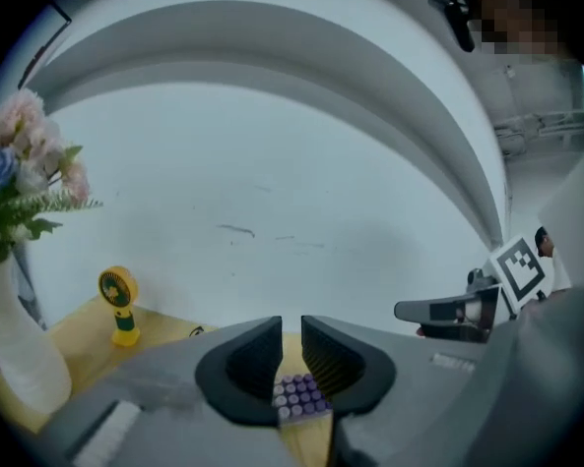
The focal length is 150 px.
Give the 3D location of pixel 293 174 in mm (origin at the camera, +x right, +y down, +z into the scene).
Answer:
(5, -128, 310)

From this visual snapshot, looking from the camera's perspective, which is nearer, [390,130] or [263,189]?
[263,189]

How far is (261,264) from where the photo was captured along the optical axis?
12.26 inches

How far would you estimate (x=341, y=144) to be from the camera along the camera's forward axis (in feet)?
1.083

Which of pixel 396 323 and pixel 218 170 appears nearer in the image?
pixel 218 170

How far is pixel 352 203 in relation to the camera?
0.352m

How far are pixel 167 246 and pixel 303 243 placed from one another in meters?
0.296

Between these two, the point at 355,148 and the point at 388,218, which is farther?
the point at 388,218

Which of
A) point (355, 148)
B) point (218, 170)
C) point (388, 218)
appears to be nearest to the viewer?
point (218, 170)

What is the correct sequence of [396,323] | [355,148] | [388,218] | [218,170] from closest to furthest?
[218,170], [355,148], [388,218], [396,323]

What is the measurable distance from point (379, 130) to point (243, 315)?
62.5 cm

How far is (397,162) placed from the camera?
0.382 m

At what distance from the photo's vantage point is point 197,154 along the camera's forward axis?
0.254 metres

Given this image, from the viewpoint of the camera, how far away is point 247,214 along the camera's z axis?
0.294m

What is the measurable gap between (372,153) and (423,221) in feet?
1.058

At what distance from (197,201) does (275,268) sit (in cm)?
21.8

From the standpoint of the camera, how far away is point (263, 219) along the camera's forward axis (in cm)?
30.3

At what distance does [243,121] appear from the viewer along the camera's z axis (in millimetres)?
270

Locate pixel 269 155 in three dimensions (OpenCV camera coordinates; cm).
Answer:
(-4.7, -16.5, 29.2)

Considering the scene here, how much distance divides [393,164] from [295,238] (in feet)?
1.223

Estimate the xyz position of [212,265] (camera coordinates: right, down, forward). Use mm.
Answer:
(-167, 68, 284)

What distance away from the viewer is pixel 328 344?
2.58 inches

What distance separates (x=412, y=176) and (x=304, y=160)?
1.259ft
